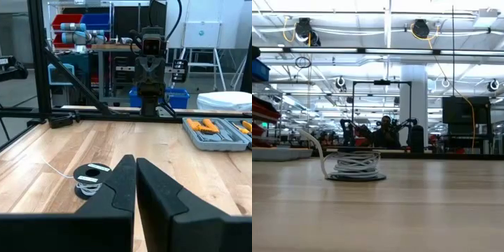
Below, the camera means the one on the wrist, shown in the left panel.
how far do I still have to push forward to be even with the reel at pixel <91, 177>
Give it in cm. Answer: The reel at pixel <91, 177>: 22.9 cm.
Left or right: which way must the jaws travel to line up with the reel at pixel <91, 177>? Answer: Left, that's it.
